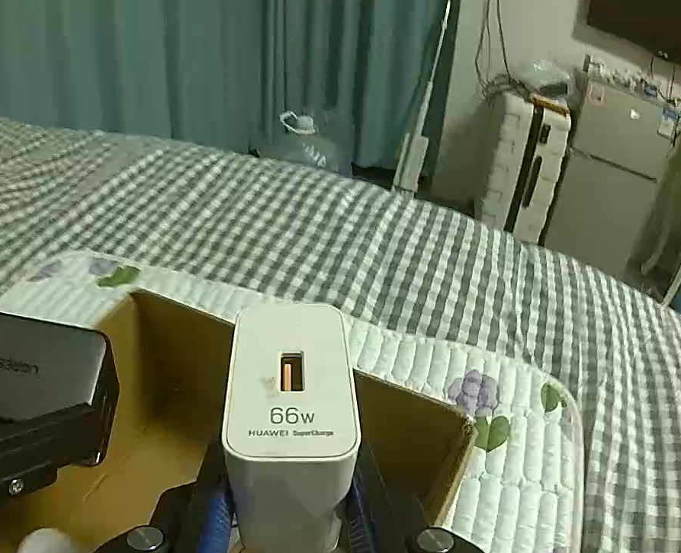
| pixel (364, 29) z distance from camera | 2.02 m |
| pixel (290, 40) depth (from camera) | 2.14 m |
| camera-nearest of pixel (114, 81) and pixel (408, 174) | pixel (114, 81) |
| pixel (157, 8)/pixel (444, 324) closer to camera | pixel (444, 324) |
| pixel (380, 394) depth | 0.23 m |
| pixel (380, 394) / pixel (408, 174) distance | 2.03 m |
